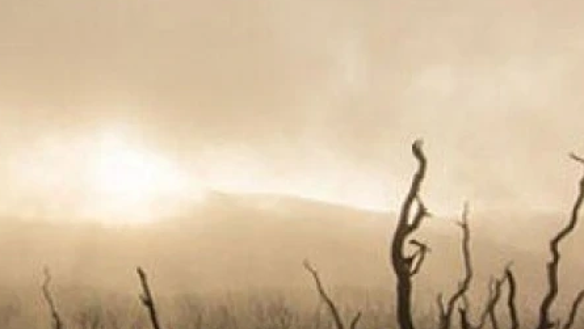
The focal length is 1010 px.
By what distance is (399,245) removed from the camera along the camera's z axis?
12407 mm

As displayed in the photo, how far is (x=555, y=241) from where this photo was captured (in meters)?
18.2

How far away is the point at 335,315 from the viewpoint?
17.6 meters

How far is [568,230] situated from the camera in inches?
706

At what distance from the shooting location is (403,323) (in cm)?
1231

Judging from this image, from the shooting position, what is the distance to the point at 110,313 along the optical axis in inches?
1854

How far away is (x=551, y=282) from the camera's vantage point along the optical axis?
708 inches
